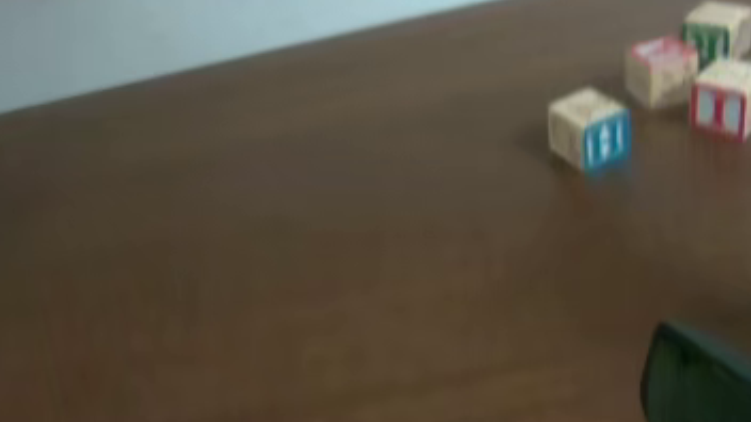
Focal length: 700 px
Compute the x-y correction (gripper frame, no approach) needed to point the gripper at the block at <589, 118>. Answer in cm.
15.3cm to the right; 9.3cm down
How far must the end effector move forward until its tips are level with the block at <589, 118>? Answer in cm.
26.8cm
